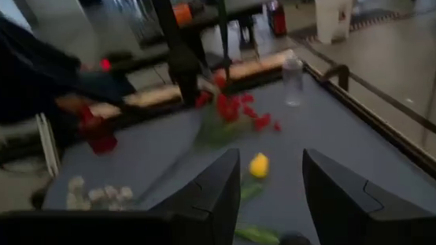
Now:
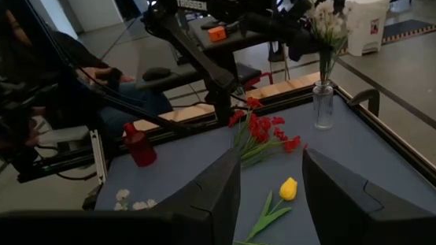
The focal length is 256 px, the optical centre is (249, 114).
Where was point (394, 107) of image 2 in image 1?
[362, 90]
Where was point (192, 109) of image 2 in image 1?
[156, 92]
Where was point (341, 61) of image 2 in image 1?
[311, 48]
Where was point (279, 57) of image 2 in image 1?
[250, 45]
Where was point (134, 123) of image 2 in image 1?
[92, 109]
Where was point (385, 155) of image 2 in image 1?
[355, 128]
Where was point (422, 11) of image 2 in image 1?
[385, 0]
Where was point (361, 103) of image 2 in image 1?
[331, 79]
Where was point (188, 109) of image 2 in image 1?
[152, 91]
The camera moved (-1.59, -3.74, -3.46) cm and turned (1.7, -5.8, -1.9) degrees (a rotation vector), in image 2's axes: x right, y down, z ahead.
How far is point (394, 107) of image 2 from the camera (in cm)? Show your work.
Match in image 1: (362, 90)
Lens distortion: small
Without the rotation = (362, 90) rotated by (-1.7, 5.8, 1.9) degrees = (395, 101)
Disparity in y = 101 - 107 = -6 px, too small to triangulate
Depth by eye ≈ 217.5 cm
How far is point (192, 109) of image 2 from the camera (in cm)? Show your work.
Match in image 1: (156, 92)
Lens distortion: small
Without the rotation = (156, 92) rotated by (-1.7, 5.8, 1.9) degrees = (185, 98)
Disparity in y = 98 - 109 = -11 px
Pixels from centre = 98 - 114 = -16 px
Depth = (focal length · move down - pixels from centre · move ahead) / disparity = (256 · (-3.74) - (-16) · (-3.46)) / (-11) = (-957.44 - 55.36) / (-11) = -1012.8 / (-11) = 92.1 cm
